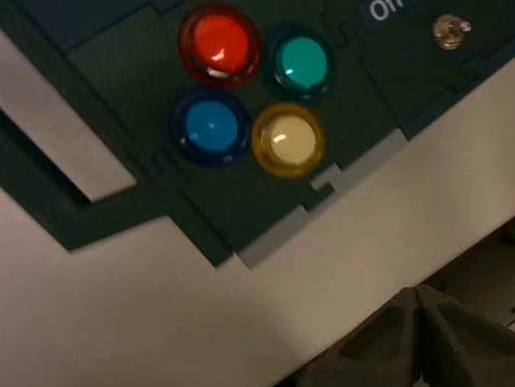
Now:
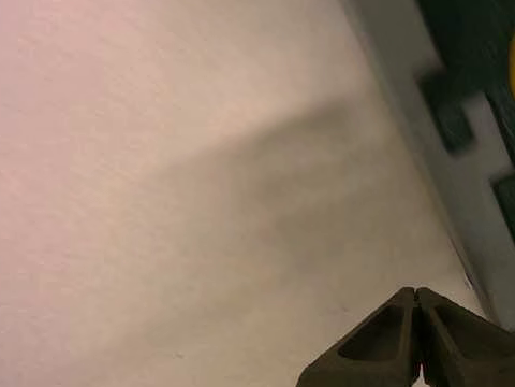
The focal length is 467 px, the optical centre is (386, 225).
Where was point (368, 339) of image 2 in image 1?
on the gripper
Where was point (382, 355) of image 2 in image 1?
on the gripper
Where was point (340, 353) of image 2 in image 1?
on the gripper
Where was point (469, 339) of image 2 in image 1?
on the gripper
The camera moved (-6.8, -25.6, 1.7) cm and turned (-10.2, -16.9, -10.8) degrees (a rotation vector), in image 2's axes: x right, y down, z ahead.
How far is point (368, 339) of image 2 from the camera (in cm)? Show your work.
Same point in image 1: it moves with the camera, so can't triangulate
Depth ≈ 9.9 cm
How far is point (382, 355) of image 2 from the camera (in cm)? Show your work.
Same point in image 1: it moves with the camera, so can't triangulate
Depth ≈ 9.2 cm
